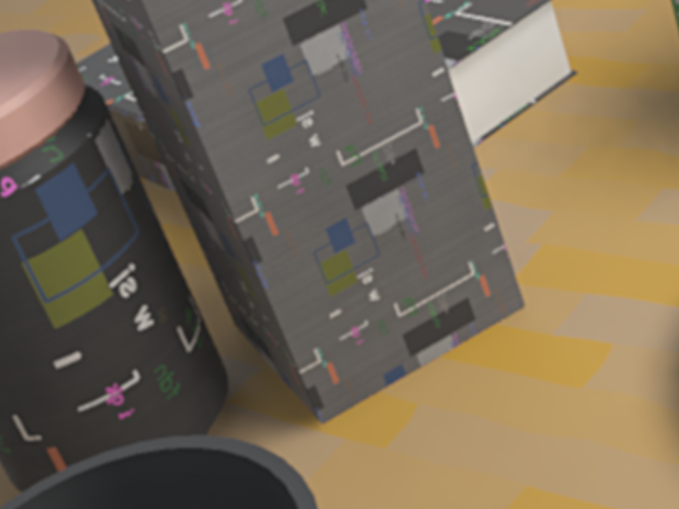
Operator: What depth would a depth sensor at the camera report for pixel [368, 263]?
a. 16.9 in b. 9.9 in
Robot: a. 16.9 in
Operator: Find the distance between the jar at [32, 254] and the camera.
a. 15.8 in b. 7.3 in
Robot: a. 15.8 in
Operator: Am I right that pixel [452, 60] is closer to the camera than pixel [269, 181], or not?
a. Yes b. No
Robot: b. No
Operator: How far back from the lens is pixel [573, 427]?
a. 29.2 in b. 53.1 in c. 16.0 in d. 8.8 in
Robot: c. 16.0 in
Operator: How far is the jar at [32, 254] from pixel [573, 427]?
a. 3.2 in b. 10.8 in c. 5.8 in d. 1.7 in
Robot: c. 5.8 in
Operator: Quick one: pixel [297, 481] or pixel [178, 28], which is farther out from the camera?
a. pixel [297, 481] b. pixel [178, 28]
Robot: b. pixel [178, 28]
